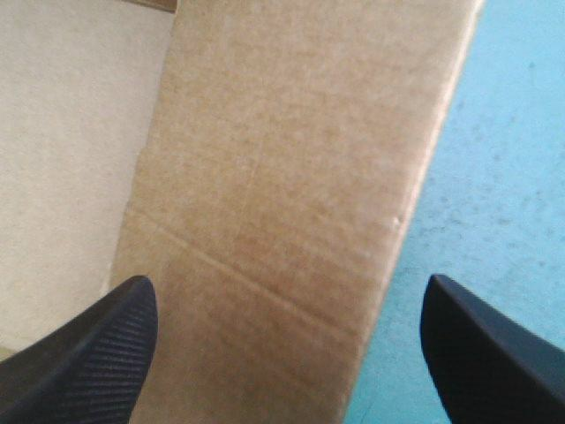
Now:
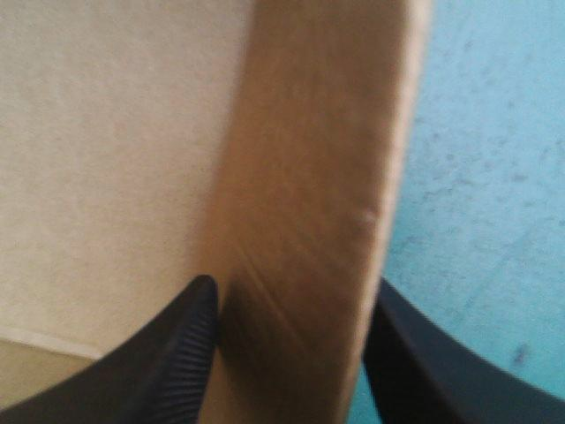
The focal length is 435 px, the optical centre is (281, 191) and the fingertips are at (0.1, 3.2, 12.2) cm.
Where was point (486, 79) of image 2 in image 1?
[476, 134]
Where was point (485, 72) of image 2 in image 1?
[475, 129]
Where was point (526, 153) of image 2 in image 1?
[510, 200]
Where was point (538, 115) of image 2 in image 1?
[519, 168]
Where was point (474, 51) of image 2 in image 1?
[466, 111]
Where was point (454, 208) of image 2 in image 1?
[446, 245]
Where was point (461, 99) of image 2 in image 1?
[454, 150]
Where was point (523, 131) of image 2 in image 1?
[507, 181]
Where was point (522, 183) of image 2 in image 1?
[506, 226]
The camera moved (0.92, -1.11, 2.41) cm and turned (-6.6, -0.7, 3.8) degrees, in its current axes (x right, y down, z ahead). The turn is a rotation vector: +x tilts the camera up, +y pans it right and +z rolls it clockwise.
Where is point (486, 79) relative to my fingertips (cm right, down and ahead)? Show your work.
Match in image 1: (476, 134)
Lens distortion: small
With the camera's turn undone = (476, 134) rotated by (6.6, 0.7, -3.8) degrees = (481, 68)
Shift in y = 68 − 79 = -11 px
Pixels from centre = 68 − 191 = -123 px
Depth = (focal length × move down − pixels from centre × move ahead) / shift = (435 × (-1.11) − (-123) × 2.41) / (-11) = (-482.85 − (-296.43)) / (-11) = -186.42 / (-11) = 16.9 cm
Right of the camera = (x − centre x) × depth / focal length = (486 − 281) × 16.9 / 435 = 8.0 cm
Down from the camera = (y − centre y) × depth / focal length = (79 − 191) × 16.9 / 435 = -4.4 cm
From the fingertips = (right, down, depth) − fingertips = (8.0, -4.4, 16.9) − (0.1, 3.2, 12.2) = (7.9, -7.6, 4.7) cm
Between the fingers? no
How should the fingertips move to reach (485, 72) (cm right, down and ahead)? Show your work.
Match in image 1: (475, 129)
Lens distortion: small
With the camera's turn undone = (475, 129) rotated by (6.6, 0.7, -3.8) degrees = (480, 63)
Shift in y = 63 − 72 = -9 px, too small to triangulate
Depth ≈ 17.2 cm
Right of the camera = (x − centre x) × depth / focal length = (485 − 281) × 17.2 / 435 = 8.1 cm
Down from the camera = (y − centre y) × depth / focal length = (72 − 191) × 17.2 / 435 = -4.7 cm
From the fingertips = (right, down, depth) − fingertips = (8.1, -4.7, 17.2) − (0.1, 3.2, 12.2) = (8.0, -7.9, 5.0) cm
Between the fingers? no
